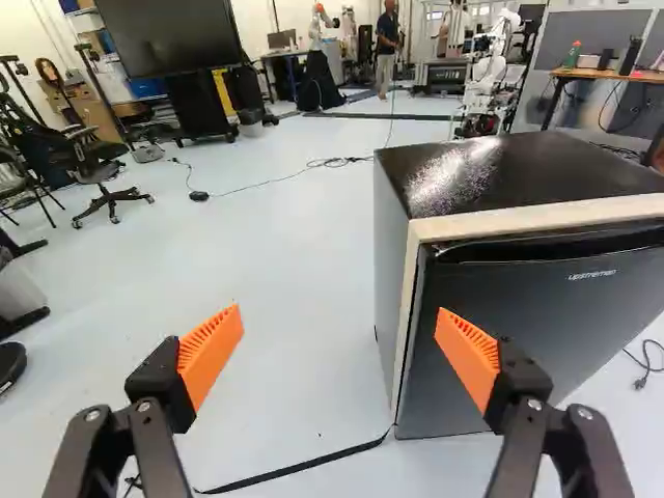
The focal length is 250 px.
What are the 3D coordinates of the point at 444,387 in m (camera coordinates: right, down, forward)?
(0.230, 0.287, 0.558)

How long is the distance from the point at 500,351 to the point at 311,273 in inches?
53.13

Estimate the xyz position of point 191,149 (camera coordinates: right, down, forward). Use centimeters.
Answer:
(-236.2, -173.3, 379.9)

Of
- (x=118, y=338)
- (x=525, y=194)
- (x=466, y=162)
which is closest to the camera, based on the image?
(x=525, y=194)

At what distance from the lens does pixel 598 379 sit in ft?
2.933

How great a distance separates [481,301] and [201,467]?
3.269 feet

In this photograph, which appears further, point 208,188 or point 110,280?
point 208,188

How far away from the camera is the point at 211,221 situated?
2.013 metres

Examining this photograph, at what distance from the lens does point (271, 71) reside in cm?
570.8

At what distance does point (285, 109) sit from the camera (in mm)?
5326

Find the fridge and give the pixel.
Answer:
(518, 341)

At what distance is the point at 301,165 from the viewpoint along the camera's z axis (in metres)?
2.811

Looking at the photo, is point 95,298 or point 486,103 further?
point 486,103

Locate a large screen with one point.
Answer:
(170, 36)

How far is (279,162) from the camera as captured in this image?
9.681ft

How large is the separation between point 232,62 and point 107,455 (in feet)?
12.411

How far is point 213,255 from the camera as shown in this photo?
166.1 centimetres

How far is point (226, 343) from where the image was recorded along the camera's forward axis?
0.157 metres

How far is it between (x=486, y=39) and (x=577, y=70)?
92.2 centimetres
